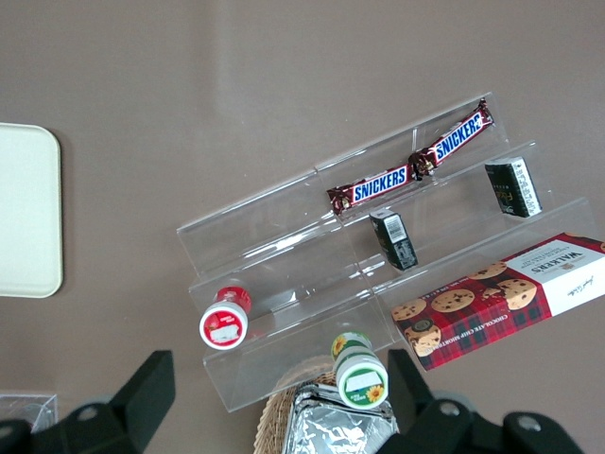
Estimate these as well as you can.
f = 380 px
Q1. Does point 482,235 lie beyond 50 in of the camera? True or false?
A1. False.

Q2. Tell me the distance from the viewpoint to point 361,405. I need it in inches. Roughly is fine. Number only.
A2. 14

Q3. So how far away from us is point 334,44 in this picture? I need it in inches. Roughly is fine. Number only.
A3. 22

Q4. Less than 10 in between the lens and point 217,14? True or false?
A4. False.

